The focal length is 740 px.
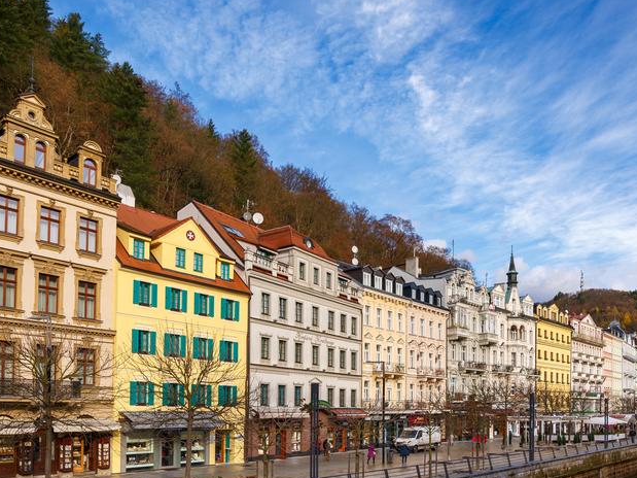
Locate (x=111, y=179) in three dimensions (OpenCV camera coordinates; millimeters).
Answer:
(-11141, -3178, 40676)

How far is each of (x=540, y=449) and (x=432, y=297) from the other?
20304mm

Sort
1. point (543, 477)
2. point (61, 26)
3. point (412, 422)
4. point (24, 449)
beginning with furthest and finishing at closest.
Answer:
point (61, 26)
point (412, 422)
point (543, 477)
point (24, 449)

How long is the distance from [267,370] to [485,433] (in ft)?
82.4

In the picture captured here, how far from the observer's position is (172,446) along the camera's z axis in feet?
136

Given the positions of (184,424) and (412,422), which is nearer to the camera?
(184,424)

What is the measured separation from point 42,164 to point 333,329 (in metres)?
26.2

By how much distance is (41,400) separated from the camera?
28779mm

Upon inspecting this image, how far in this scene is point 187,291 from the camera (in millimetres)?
43323

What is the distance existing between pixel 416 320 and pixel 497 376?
57.2 feet

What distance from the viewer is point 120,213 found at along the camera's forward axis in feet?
143

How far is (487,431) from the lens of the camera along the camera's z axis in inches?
2761

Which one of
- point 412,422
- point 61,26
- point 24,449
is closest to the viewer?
point 24,449

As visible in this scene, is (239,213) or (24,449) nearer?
(24,449)

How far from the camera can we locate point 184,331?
4248 centimetres

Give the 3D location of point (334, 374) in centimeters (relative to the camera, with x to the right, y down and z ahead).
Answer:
(128, 1027, 5555)

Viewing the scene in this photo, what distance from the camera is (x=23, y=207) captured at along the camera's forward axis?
35885mm

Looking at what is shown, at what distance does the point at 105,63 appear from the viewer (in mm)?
78660

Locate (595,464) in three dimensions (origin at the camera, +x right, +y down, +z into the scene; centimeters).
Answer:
(1943, 1579, 5017)

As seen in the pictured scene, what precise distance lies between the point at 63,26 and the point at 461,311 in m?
49.4

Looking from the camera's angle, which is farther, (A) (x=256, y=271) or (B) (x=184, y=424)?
(A) (x=256, y=271)

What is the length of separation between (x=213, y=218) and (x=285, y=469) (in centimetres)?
1809

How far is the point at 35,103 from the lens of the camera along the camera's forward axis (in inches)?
1455
